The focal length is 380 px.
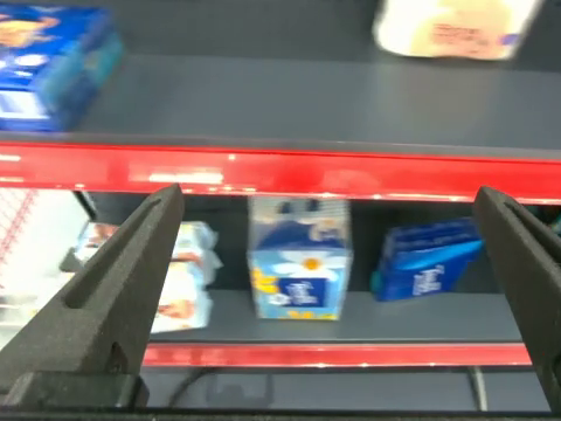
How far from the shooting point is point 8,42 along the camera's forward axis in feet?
1.105

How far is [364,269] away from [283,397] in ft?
1.475

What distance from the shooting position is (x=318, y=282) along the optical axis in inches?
22.74

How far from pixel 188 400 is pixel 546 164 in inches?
37.43

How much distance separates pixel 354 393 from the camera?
964 millimetres

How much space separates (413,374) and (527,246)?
1021 millimetres

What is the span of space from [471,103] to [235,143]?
0.235 meters

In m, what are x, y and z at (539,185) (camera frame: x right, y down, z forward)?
(0.219, -0.021, 0.314)

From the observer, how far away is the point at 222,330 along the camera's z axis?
664mm

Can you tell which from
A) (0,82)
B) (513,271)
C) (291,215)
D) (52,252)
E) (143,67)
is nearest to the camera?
(513,271)

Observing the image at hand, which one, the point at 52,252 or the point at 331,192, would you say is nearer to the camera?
the point at 331,192

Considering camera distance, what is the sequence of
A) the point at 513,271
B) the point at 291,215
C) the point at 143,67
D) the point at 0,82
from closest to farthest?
the point at 513,271
the point at 0,82
the point at 143,67
the point at 291,215

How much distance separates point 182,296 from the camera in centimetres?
59.9

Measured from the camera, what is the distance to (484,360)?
657 mm

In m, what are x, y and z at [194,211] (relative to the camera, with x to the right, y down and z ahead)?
(-0.179, 0.002, 0.830)

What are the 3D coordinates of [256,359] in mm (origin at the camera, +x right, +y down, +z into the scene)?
(-38, 253, 656)

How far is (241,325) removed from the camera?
66.9cm

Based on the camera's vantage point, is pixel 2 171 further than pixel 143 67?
No

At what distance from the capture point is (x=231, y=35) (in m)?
0.469

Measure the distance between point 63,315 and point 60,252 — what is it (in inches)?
57.21

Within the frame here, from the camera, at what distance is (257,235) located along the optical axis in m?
0.542

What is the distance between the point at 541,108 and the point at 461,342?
1.435ft

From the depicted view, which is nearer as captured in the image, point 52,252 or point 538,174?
point 538,174
